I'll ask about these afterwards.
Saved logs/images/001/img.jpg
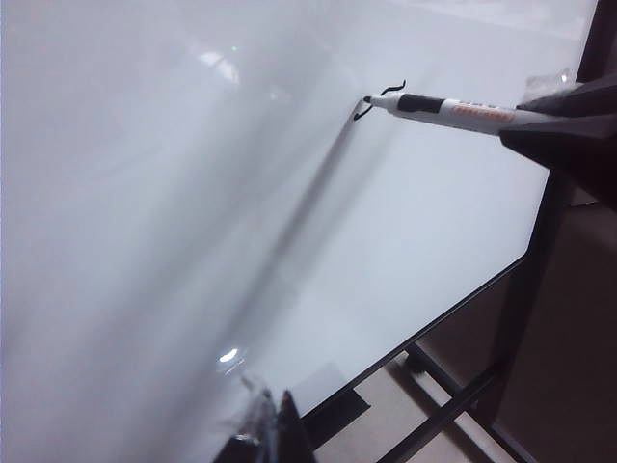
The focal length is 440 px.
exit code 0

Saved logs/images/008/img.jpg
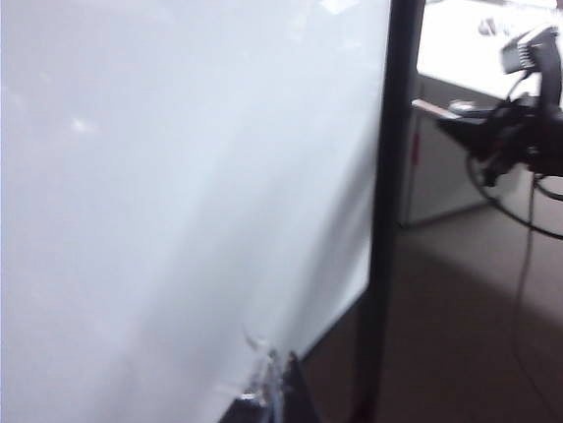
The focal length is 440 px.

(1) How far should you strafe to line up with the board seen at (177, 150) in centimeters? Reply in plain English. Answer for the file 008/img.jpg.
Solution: Something like 7.6 cm left.
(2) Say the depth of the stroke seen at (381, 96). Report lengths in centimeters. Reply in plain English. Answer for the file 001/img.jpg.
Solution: Looks like 28.0 cm.
